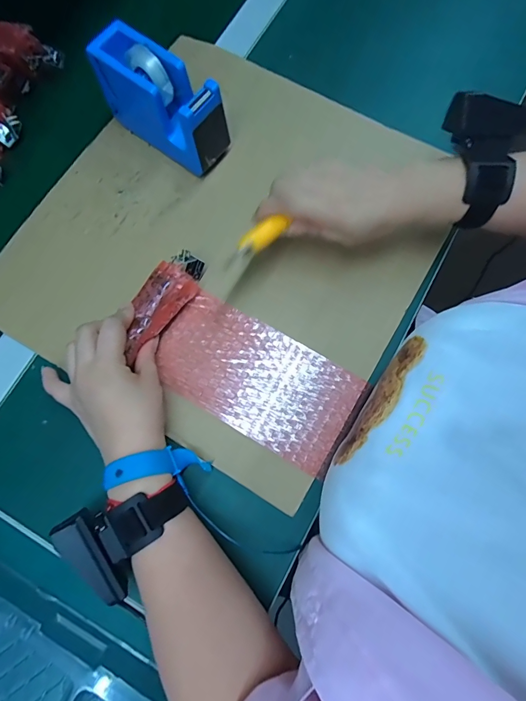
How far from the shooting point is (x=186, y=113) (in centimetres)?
32.4

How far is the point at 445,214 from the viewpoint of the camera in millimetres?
317

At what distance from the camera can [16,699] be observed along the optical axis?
294mm

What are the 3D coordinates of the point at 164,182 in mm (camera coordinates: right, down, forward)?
(-104, -177, 398)

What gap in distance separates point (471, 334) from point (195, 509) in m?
0.24

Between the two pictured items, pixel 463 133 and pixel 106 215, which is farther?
pixel 106 215

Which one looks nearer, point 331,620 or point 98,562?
point 331,620

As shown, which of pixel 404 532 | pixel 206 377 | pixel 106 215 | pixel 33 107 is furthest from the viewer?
pixel 33 107

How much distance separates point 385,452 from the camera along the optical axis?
0.693 feet

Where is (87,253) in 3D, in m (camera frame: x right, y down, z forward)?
(-0.176, -0.098, 0.379)

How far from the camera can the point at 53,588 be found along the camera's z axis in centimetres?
31.8

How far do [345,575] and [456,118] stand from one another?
0.33 m

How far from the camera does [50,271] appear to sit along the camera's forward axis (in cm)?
37.2

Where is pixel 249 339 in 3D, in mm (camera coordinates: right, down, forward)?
(-13, -11, 356)

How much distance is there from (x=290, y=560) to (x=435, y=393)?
0.19 m

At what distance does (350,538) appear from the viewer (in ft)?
0.66

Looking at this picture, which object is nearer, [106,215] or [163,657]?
[163,657]

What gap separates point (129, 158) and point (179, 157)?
0.06 meters

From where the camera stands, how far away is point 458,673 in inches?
5.36

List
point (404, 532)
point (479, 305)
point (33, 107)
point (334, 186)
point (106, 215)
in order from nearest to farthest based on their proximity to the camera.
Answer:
point (404, 532) < point (479, 305) < point (334, 186) < point (106, 215) < point (33, 107)

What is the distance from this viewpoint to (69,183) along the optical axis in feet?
1.33

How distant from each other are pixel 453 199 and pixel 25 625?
0.47 metres

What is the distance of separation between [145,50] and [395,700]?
468mm
